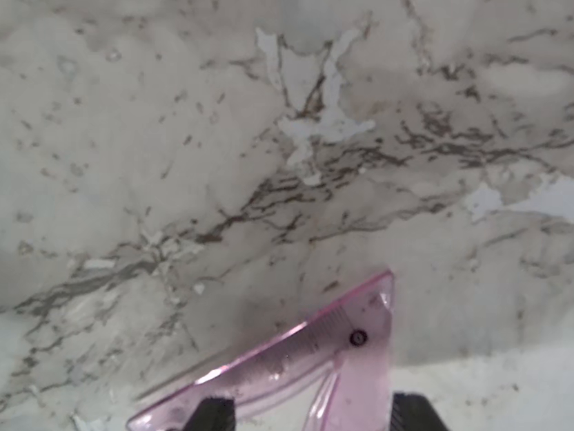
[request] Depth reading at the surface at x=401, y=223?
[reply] ~98 mm.
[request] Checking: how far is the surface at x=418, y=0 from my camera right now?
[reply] ~82 mm.
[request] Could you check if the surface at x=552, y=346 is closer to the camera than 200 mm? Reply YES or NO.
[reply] YES.
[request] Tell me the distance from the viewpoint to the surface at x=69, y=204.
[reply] ~95 mm.
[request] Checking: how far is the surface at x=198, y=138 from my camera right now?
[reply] ~90 mm.
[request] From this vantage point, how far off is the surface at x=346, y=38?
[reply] ~84 mm.
